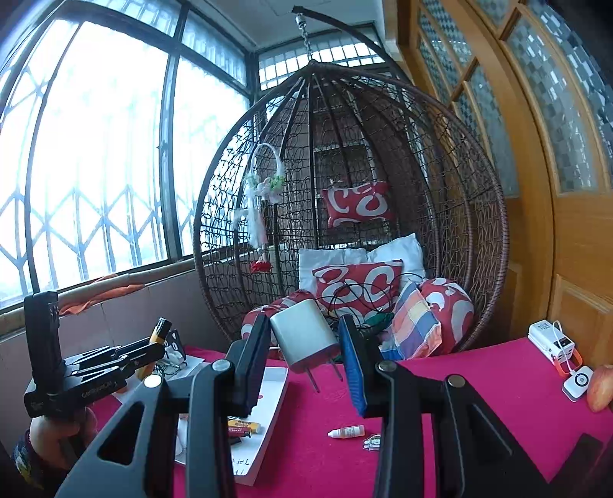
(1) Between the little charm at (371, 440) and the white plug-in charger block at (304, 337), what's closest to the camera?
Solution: white plug-in charger block
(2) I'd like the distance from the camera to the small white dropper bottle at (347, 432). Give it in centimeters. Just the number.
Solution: 31.2
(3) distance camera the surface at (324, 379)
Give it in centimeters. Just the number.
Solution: 50.3
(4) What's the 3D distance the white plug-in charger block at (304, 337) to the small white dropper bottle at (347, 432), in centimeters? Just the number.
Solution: 33.5
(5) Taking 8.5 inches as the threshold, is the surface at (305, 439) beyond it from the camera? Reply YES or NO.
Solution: YES
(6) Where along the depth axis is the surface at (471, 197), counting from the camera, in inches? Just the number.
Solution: 24.7
